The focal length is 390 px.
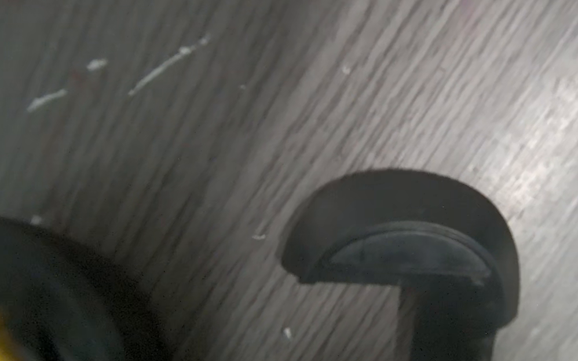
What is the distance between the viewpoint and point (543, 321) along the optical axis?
7.9 centimetres

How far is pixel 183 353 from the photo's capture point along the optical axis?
0.324 ft

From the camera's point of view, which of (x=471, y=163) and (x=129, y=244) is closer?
(x=471, y=163)

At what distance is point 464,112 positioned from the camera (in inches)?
2.96

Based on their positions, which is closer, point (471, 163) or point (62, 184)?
point (471, 163)

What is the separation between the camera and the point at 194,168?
0.295ft

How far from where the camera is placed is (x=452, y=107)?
0.075 metres

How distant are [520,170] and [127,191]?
0.278ft

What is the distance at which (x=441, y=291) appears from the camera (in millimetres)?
76

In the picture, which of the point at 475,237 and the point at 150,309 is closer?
the point at 475,237

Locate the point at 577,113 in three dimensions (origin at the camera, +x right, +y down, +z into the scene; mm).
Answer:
(60, -13, 70)

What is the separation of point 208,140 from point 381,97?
0.123 ft

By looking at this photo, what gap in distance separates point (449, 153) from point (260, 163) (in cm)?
4.0

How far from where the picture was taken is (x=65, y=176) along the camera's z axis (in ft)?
0.317

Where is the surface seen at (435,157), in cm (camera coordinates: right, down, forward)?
(3.1, -0.5, 7.8)

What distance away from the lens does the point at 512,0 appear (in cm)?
6.9

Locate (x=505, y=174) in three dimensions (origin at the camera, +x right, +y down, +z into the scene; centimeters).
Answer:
(4.6, -0.1, 7.5)

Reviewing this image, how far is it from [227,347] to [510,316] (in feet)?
0.215

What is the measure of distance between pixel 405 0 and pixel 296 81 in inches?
1.04

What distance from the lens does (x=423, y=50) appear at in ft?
0.246

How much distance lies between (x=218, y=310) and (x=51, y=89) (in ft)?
0.180
